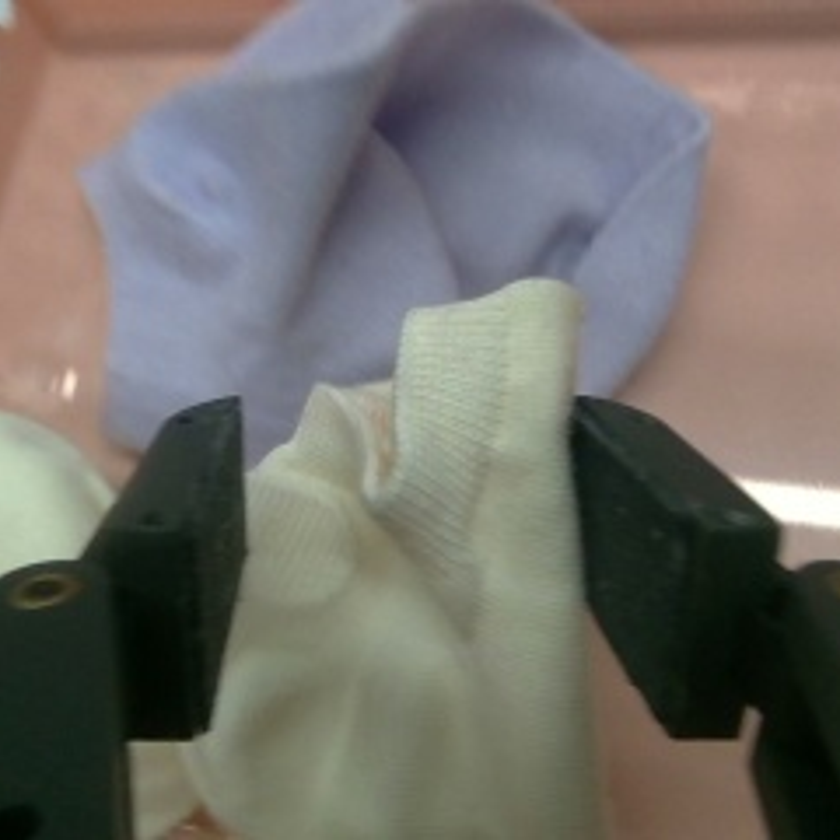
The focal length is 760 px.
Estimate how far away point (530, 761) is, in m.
0.09
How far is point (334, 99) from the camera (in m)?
0.11
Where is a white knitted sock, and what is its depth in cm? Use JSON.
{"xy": [404, 729], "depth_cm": 9.3}
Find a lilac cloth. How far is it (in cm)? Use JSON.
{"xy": [425, 152], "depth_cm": 13.3}
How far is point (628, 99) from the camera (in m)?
0.14
